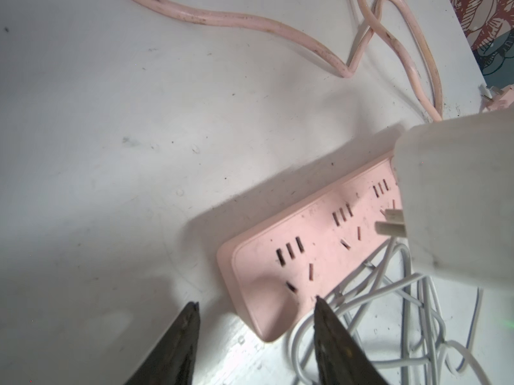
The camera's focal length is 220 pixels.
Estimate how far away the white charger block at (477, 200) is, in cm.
6.7
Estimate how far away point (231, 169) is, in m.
0.125
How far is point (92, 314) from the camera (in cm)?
8.8
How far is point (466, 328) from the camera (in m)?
0.217
